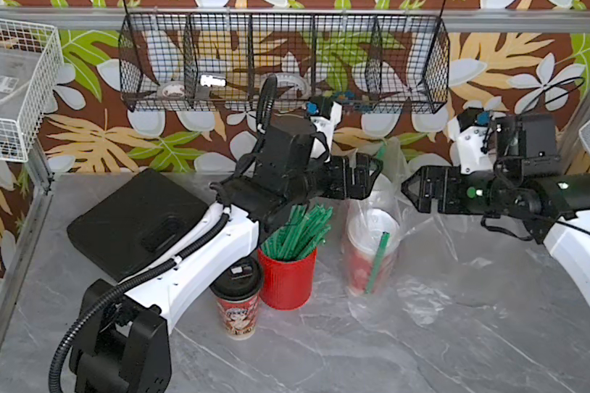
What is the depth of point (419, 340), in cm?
96.8
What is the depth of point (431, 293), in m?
0.982
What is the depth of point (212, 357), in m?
0.949
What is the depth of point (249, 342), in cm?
97.2
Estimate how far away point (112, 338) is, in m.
0.567
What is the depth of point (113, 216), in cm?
110.1
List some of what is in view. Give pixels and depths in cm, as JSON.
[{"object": "black wire basket", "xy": [217, 51], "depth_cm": 101.1}]
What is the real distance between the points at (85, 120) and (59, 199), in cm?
19.6
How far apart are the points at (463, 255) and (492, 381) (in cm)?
25.1
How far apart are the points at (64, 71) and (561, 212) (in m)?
0.914
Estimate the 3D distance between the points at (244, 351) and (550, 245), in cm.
59.0
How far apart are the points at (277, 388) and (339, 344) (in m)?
0.140
